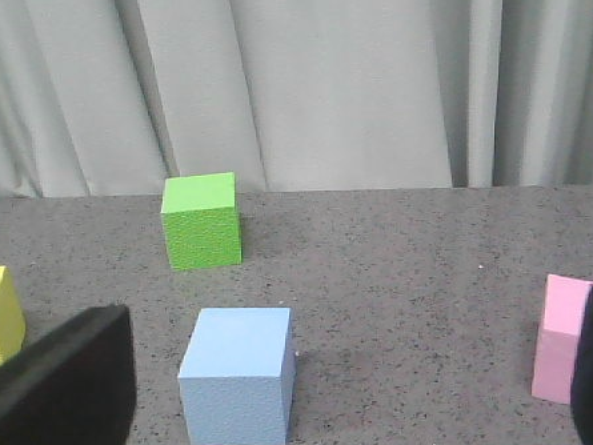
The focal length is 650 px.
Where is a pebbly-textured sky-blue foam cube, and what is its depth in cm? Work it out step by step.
Location: (236, 372)
Endpoints: (236, 308), (236, 444)
Size in the image = 444 - 308 = 136 px
True size ≈ 8.3 cm
Distance = focal length · true size / size in the image = 650 · 8.3 / 136 = 39.7 cm
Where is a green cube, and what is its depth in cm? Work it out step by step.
Location: (197, 205)
Endpoints: (196, 176), (205, 267)
Size in the image = √((205 - 196)² + (267 - 176)²) = 91 px
True size ≈ 8.1 cm
Distance = focal length · true size / size in the image = 650 · 8.1 / 91 = 57.9 cm
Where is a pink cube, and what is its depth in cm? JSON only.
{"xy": [565, 292], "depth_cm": 44.0}
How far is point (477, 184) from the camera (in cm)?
69.8
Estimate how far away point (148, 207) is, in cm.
66.7
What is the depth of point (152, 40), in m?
0.60
